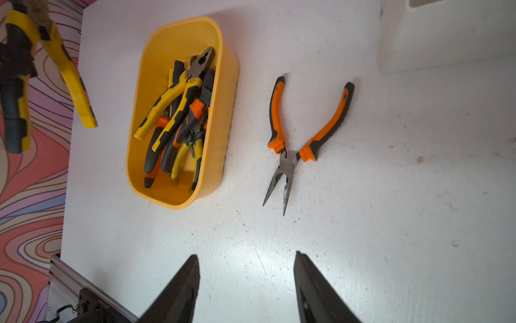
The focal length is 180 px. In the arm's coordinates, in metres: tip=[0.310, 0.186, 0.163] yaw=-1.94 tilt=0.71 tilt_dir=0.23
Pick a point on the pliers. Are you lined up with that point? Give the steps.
Pliers: pixel (309, 153)
Going straight down, the gripper lands at: (304, 216)
Gap right in the image ≈ 0.011 m
Gap up in the image ≈ 0.073 m
Image right, in the arm's axes = (cos(yaw), sin(yaw)) = (cos(-1.94), sin(-1.94)) = (-0.361, -0.933)
Image up, in the arm's axes = (-sin(yaw), cos(yaw)) = (0.933, -0.361)
Move = gap right * image right + gap up * image up = 0.011 * (-0.361, -0.933) + 0.073 * (0.933, -0.361) = (0.064, -0.037) m
Target = tip + move = (0.310, 0.186) + (0.064, -0.037) = (0.374, 0.149) m
Length of the move = sqrt(0.064^2 + (-0.037)^2) = 0.074 m
Lined up (within 0.02 m)? 0.074 >= 0.02, so no
